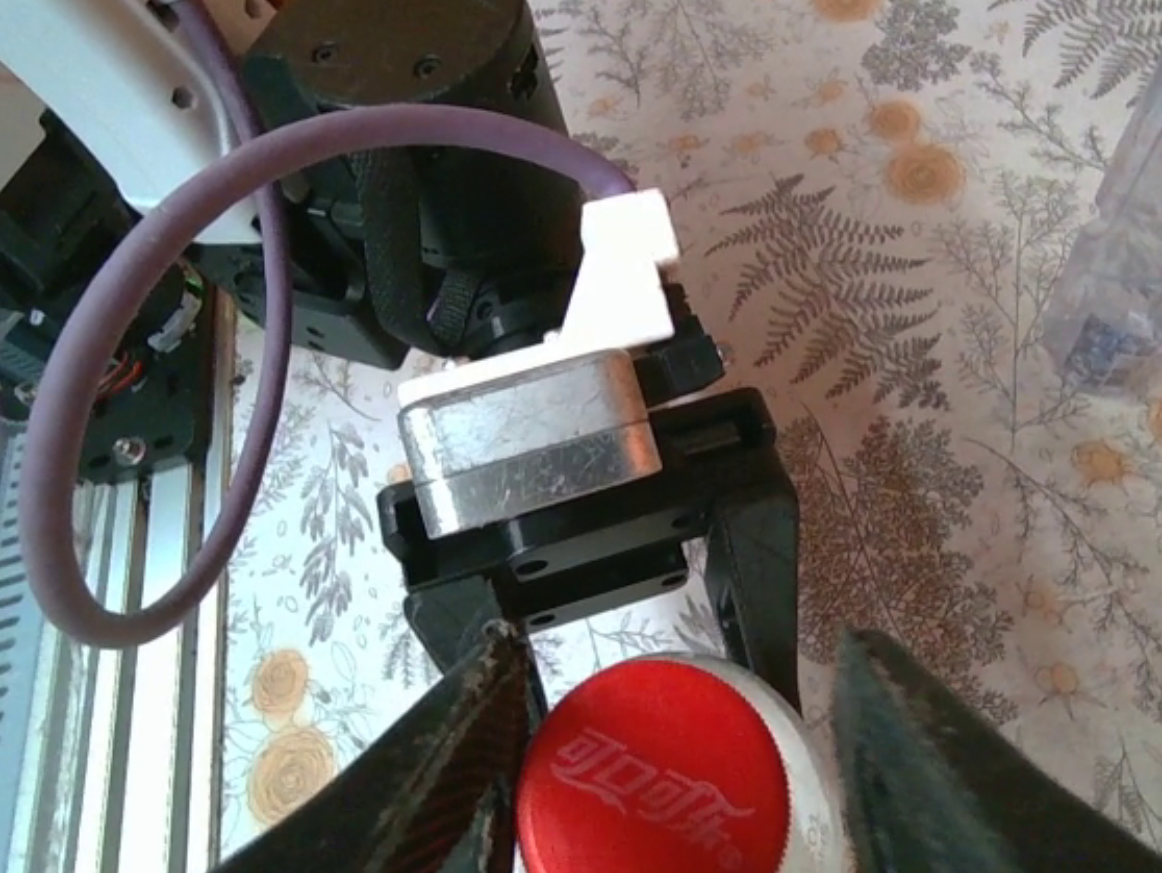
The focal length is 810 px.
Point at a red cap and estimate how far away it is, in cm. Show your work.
Pixel: (654, 778)
Edge pixels: (523, 776), (786, 776)
Span in pixels = 786 - 523 = 263 px
Actual span ≈ 2.7 cm
Distance = focal length * actual span / span in pixels = 810 * 2.7 / 263 = 8.3 cm
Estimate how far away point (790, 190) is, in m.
0.434
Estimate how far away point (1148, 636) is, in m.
0.306
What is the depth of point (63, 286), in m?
0.381
